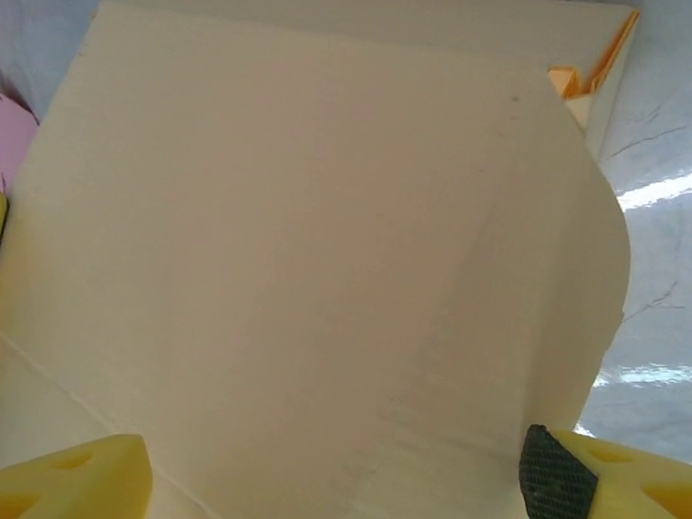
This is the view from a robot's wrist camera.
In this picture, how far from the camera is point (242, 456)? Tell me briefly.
10.2 centimetres from the camera.

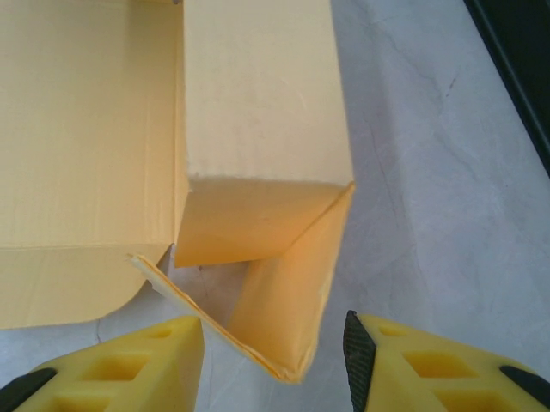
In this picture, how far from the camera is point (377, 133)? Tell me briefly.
20.2 centimetres from the camera.

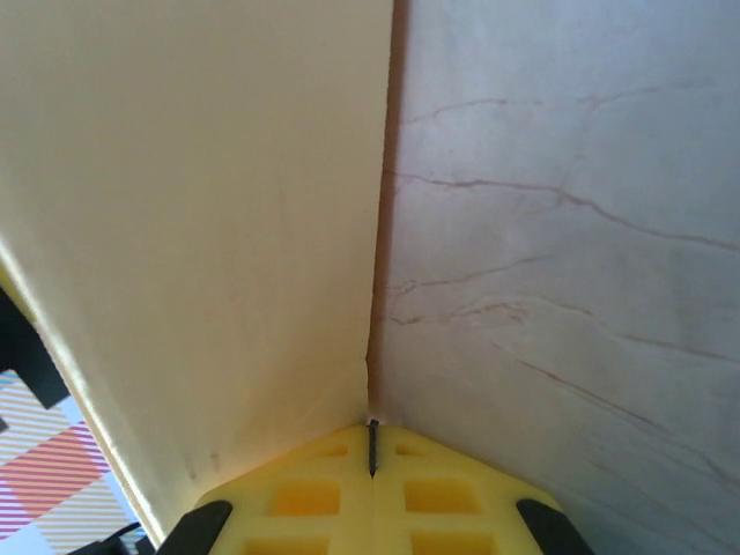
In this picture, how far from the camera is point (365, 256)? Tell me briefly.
7.0 centimetres from the camera.

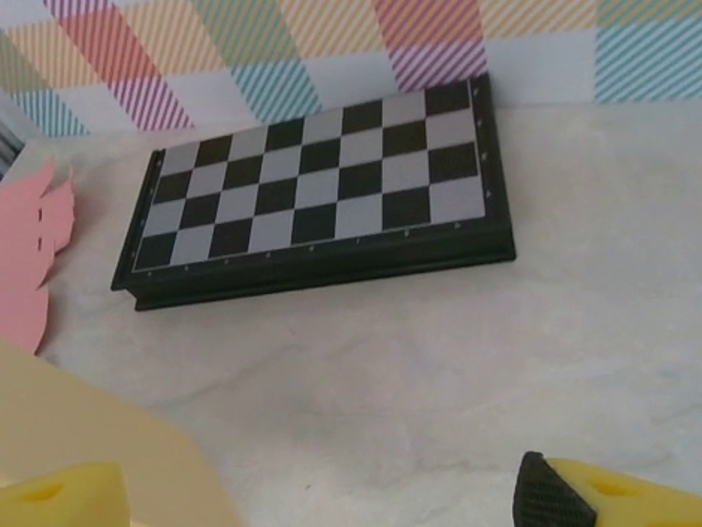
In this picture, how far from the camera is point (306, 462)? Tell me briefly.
42.6 centimetres from the camera.

